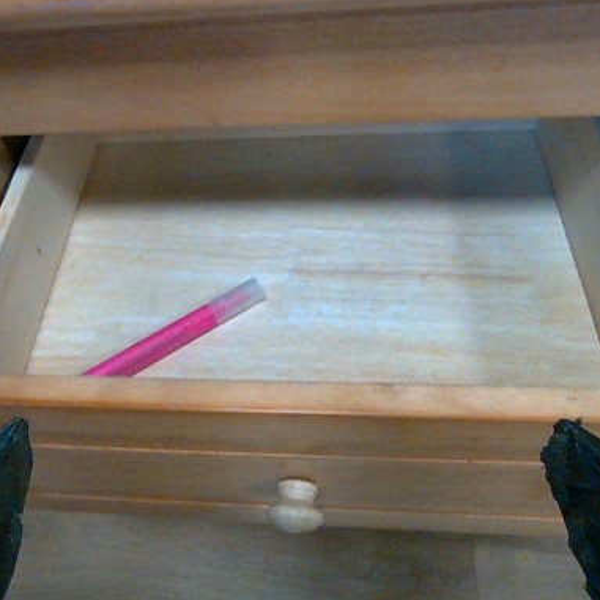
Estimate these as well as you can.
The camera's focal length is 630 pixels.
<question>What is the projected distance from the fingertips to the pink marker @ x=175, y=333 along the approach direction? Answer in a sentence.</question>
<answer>The approach-axis offset between the TCP and the pink marker @ x=175, y=333 is 23.6 cm.</answer>
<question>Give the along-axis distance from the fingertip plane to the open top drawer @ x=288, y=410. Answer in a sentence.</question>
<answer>Along the gripper's pointing direction, the open top drawer @ x=288, y=410 lies ahead of the fingertips by 10.4 cm.</answer>
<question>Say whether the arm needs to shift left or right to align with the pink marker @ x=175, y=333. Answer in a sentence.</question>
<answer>Horizontally, the pink marker @ x=175, y=333 is offset from the gripper to the left.</answer>
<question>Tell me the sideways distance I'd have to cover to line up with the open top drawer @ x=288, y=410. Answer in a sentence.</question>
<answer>The lateral move that lines the hand up with the open top drawer @ x=288, y=410 is 1.5 cm right.</answer>
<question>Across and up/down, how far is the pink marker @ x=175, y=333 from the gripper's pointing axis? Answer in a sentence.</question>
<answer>Aligning the claw with the pink marker @ x=175, y=333 in the gripper frame takes 3.9 cm left and 13.7 cm down.</answer>
